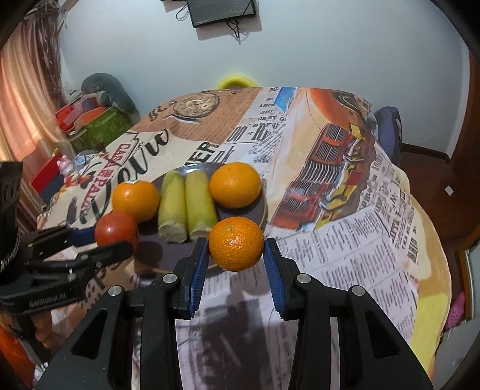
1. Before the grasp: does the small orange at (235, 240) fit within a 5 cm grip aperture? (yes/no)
yes
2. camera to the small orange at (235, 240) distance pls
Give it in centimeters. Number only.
11.0
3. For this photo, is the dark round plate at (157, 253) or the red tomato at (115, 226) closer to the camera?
red tomato
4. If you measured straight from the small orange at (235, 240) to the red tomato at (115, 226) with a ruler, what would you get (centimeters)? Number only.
11.4
